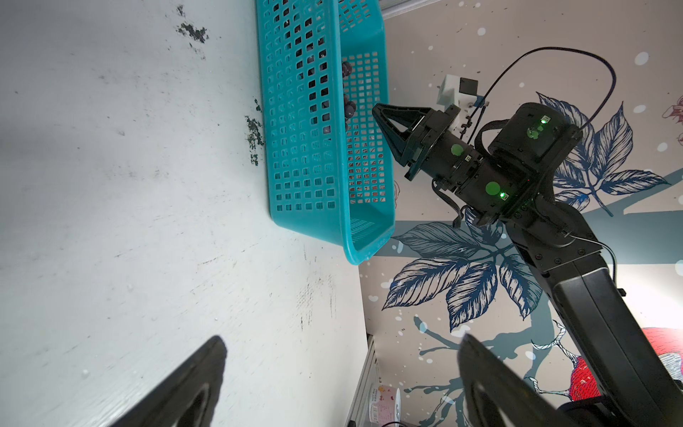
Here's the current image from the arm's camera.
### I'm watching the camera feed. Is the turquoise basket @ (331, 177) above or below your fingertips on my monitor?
Above.

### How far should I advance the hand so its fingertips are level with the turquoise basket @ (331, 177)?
About 0.142 meters.

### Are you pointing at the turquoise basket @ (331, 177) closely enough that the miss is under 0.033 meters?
yes

